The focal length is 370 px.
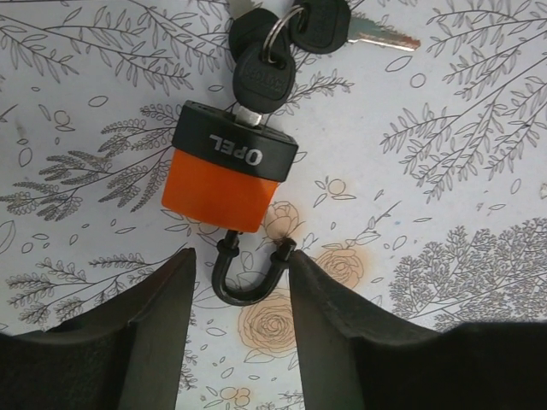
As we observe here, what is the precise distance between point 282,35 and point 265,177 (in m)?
0.05

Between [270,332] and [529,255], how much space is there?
0.14 meters

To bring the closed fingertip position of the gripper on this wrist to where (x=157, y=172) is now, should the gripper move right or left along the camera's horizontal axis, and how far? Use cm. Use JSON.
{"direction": "left", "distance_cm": 3.7}

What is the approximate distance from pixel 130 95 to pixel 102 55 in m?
0.02

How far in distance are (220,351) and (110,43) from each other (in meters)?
0.15

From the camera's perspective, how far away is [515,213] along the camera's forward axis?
0.609ft

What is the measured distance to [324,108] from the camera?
0.512 ft

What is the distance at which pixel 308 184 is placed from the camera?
0.17 m

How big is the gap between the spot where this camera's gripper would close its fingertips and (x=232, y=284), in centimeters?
3.5

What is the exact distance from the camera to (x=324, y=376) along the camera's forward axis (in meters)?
0.08

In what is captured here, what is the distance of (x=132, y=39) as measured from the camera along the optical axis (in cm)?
13.7

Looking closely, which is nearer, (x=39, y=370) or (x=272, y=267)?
(x=39, y=370)

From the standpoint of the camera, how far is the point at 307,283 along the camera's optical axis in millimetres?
105

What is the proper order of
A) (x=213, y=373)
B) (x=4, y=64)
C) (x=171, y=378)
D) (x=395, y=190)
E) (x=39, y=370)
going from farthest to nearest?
(x=213, y=373) > (x=395, y=190) > (x=4, y=64) > (x=171, y=378) > (x=39, y=370)

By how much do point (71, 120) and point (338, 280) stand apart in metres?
0.14

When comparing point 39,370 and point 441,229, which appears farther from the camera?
point 441,229

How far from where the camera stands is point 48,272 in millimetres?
163

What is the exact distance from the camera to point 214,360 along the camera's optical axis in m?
0.19

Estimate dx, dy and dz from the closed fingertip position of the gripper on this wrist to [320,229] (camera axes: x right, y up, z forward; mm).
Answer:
(34, 9, 26)

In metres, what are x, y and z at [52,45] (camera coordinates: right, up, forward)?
(-0.084, 0.061, 0.134)

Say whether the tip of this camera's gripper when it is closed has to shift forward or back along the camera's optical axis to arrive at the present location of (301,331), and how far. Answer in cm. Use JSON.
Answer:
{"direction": "back", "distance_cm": 3.6}

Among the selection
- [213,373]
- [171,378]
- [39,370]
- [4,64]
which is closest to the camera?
[39,370]

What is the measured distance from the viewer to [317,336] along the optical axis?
87mm

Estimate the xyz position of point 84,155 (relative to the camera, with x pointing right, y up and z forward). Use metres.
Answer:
(-0.079, 0.021, 0.148)

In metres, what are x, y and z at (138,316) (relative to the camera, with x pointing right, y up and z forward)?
(-0.029, -0.024, 0.077)
